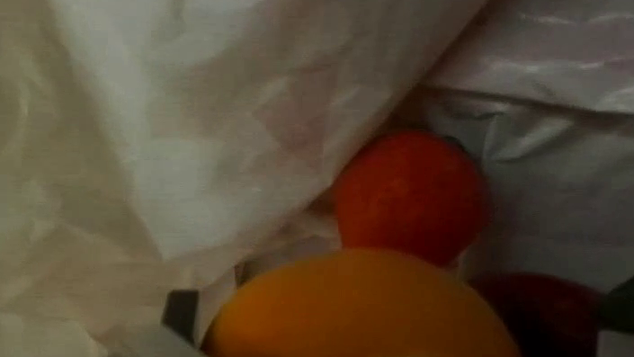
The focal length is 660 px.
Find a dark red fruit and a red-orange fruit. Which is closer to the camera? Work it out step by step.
Dark red fruit: at (547, 307), depth ≈ 15.3 cm
Red-orange fruit: at (407, 193), depth ≈ 19.0 cm
Comparison: 15.3 < 19.0
Closer to the camera: dark red fruit
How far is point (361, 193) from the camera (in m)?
0.200
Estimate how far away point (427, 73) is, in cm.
19.4
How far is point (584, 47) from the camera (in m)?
0.173
